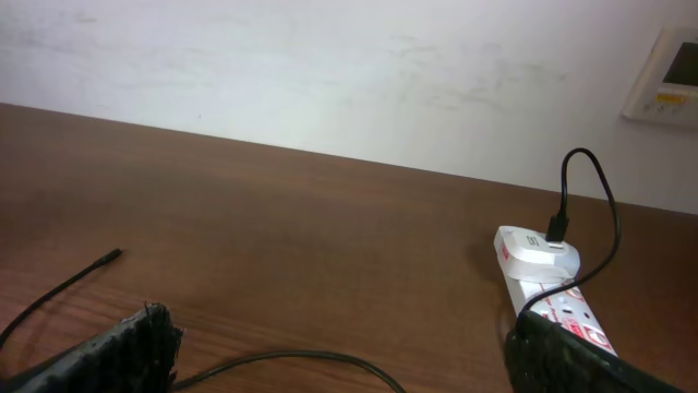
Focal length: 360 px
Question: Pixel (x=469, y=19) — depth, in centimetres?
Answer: Approx. 50.9 cm.

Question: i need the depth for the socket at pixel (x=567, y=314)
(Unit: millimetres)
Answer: Approx. 315 mm.

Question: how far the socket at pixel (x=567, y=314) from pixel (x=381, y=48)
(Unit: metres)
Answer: Approx. 0.431 m.

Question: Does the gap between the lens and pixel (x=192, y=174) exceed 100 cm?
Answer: No.

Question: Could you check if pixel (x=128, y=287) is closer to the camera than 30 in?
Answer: Yes.

